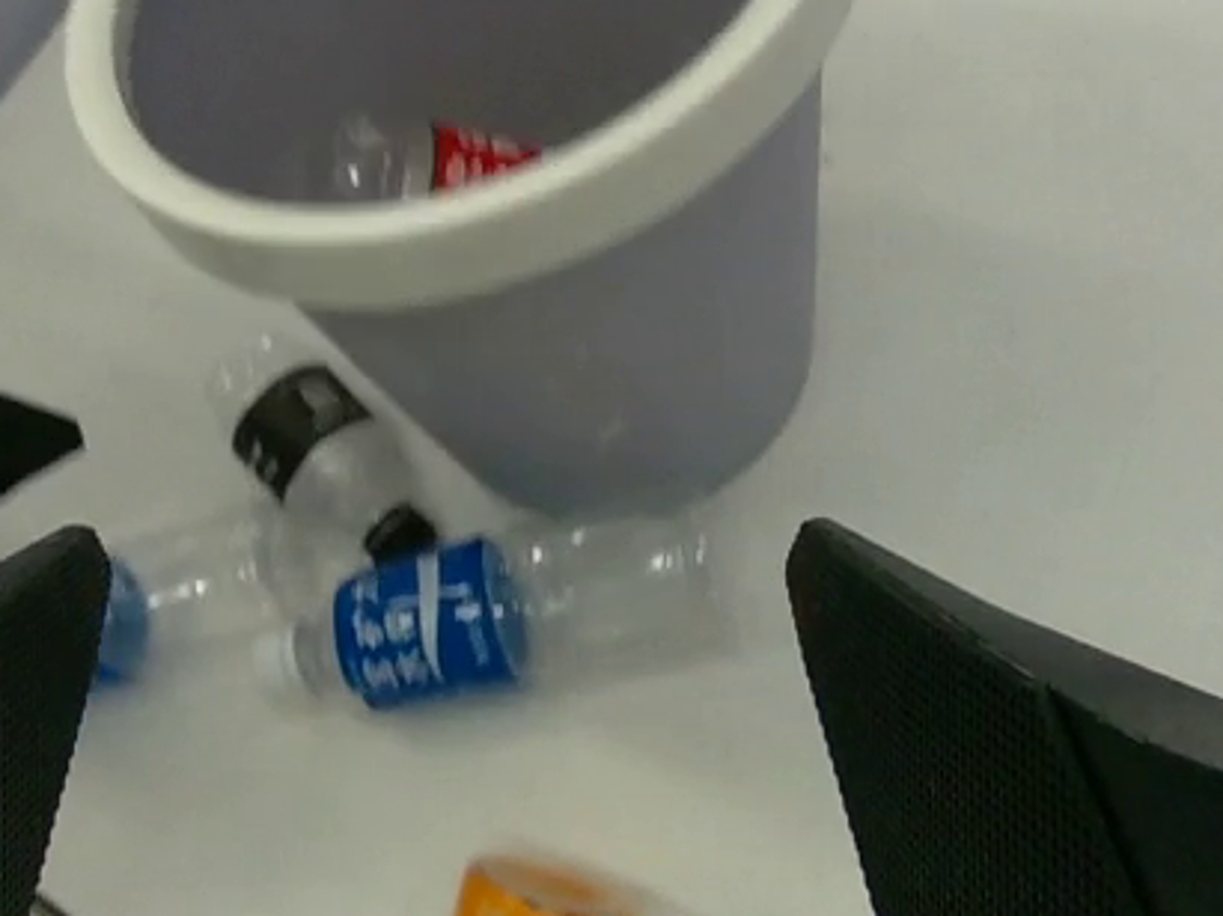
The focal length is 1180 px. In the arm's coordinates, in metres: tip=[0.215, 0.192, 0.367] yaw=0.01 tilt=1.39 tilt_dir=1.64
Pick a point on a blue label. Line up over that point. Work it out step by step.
Blue label: at (429, 626)
Going straight down, the gripper lands at: (762, 863)
Error right in the image ≈ -0.115 m
Error up in the image ≈ 0.088 m
Image right, in the arm's axes = (cos(yaw), sin(yaw)) = (cos(0.01), sin(0.01)) = (1.000, 0.010)
Image up, in the arm's axes = (-sin(yaw), cos(yaw)) = (-0.010, 1.000)
Move = error right * image right + error up * image up = -0.115 * (1.000, 0.010) + 0.088 * (-0.010, 1.000) = (-0.116, 0.087) m
New position = tip + move = (0.215, 0.192) + (-0.116, 0.087) = (0.099, 0.279) m
Length of the move = sqrt((-0.116)^2 + 0.087^2) = 0.145 m
Already lined up (within 0.02 m)? 0.145 >= 0.02, so no
